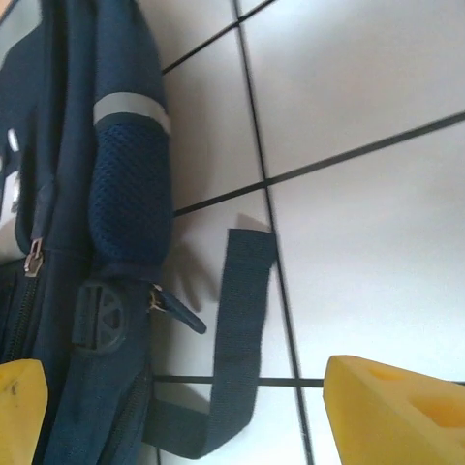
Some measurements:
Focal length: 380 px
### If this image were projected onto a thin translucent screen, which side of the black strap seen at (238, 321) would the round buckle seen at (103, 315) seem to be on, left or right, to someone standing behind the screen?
right

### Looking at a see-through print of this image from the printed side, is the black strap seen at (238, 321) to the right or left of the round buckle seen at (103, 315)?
right

